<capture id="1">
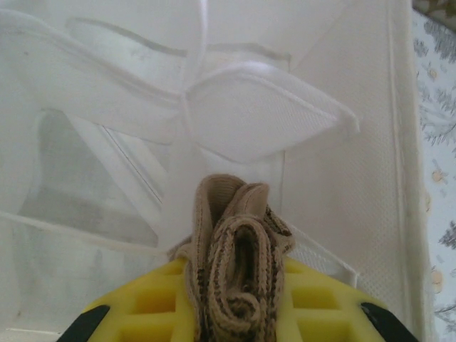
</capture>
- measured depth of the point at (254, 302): 6.5 centimetres
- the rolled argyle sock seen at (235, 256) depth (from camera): 8.1 centimetres
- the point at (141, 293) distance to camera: 7.1 centimetres
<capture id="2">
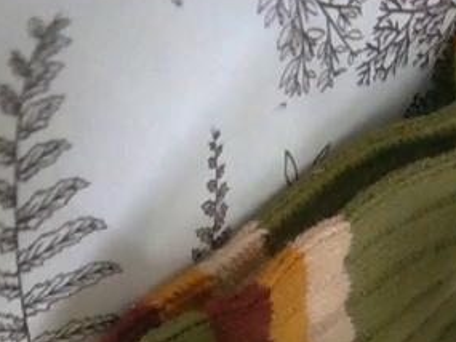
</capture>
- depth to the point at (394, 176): 9.8 centimetres
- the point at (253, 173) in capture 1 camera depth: 18.8 centimetres
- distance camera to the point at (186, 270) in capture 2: 9.0 centimetres
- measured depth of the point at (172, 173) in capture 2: 8.0 centimetres
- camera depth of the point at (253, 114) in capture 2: 8.6 centimetres
